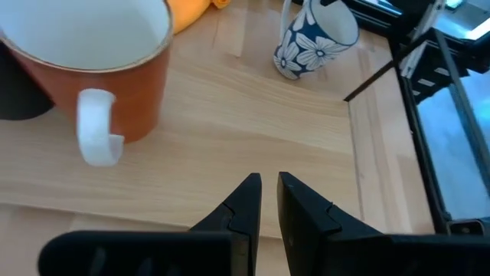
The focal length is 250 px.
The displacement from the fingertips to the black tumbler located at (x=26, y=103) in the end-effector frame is 192 mm to the left, 16 mm up and 102 mm forward.
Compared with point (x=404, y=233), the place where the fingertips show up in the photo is higher.
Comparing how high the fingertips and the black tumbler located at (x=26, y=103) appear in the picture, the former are lower.
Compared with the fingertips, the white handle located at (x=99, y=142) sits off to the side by 94 mm to the left.
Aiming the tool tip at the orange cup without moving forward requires 90 mm to the left and 46 mm up.
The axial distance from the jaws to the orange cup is 42 mm.
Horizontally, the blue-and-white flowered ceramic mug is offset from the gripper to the right.
